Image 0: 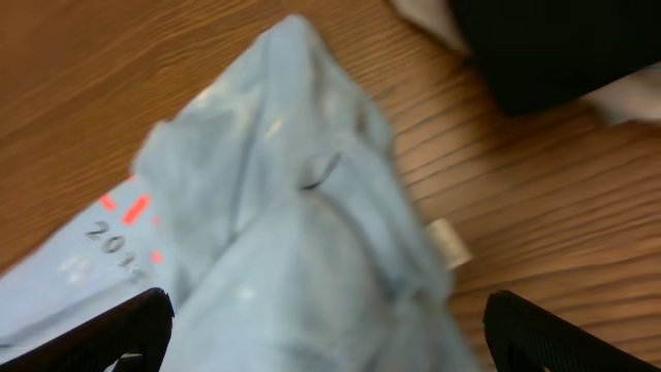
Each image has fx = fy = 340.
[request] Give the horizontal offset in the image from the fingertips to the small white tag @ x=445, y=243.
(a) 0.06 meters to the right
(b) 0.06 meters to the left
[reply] (a) 0.06 meters to the right
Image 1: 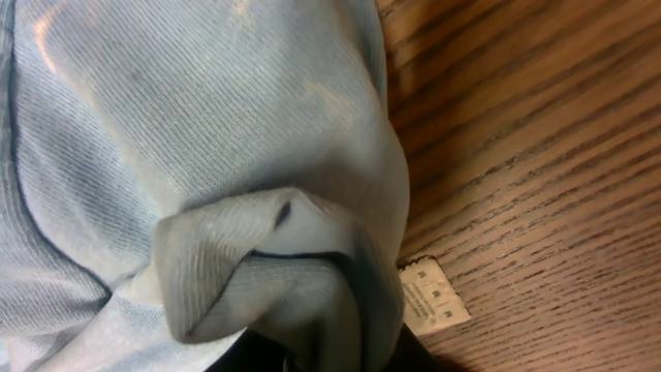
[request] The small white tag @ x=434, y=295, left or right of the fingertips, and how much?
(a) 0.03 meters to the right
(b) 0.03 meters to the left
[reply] (a) 0.03 meters to the right
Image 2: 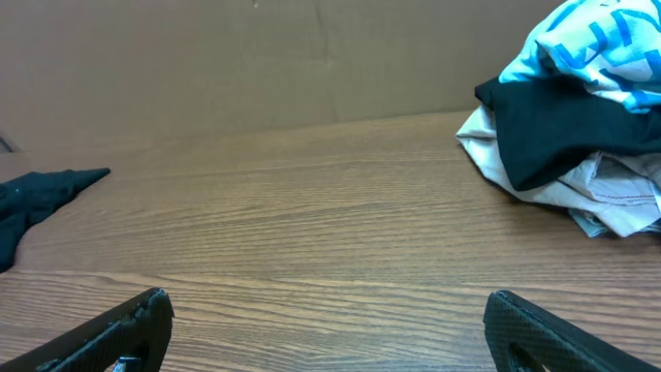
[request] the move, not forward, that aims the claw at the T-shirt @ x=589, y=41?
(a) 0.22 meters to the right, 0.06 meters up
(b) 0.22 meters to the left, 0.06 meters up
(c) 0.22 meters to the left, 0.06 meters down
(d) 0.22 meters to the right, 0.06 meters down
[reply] (a) 0.22 meters to the right, 0.06 meters up
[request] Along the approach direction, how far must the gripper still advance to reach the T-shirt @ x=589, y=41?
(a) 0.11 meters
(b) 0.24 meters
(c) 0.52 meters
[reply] (b) 0.24 meters
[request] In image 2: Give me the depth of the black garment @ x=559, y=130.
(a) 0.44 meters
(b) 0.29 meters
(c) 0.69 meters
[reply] (b) 0.29 meters
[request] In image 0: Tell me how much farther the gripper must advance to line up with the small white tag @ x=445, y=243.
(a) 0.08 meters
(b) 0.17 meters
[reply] (a) 0.08 meters
